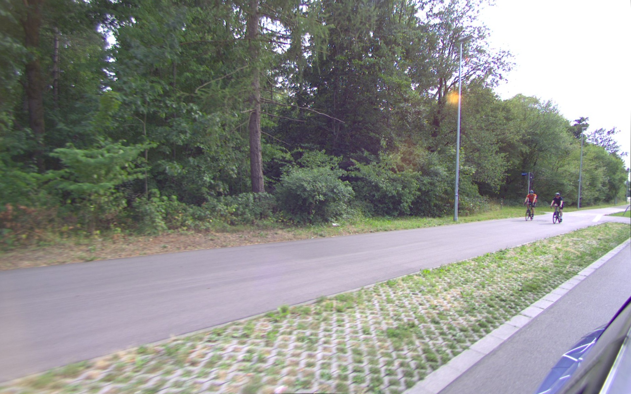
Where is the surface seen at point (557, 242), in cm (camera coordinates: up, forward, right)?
(-147, 1003, 757)

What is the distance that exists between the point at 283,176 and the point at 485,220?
37.1 ft

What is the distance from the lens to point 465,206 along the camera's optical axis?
18827mm

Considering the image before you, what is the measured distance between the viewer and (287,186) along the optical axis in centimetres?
1153

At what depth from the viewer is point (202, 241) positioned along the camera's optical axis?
7897 mm

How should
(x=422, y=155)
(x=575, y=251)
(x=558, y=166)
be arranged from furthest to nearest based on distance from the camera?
1. (x=558, y=166)
2. (x=422, y=155)
3. (x=575, y=251)

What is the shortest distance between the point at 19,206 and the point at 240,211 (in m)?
5.09

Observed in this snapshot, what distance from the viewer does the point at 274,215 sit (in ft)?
34.5

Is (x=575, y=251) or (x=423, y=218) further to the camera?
(x=423, y=218)

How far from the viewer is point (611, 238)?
11668mm

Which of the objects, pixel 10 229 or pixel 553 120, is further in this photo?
pixel 553 120

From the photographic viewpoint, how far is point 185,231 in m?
8.48

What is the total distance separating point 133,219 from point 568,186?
4111cm

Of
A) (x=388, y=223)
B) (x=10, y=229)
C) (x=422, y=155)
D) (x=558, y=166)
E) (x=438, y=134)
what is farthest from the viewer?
(x=558, y=166)

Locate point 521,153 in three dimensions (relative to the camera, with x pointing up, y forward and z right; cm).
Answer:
(452, 3883, 2495)

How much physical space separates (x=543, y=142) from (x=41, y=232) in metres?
41.8

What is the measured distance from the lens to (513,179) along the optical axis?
4127cm

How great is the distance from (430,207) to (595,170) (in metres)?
41.0

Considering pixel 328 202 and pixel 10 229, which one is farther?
pixel 328 202

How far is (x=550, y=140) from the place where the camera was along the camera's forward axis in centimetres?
3625

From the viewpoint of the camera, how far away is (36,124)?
1248cm

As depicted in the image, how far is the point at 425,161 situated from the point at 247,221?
10480 millimetres

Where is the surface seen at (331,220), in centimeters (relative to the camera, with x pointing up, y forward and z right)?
(-96, 1205, 74)
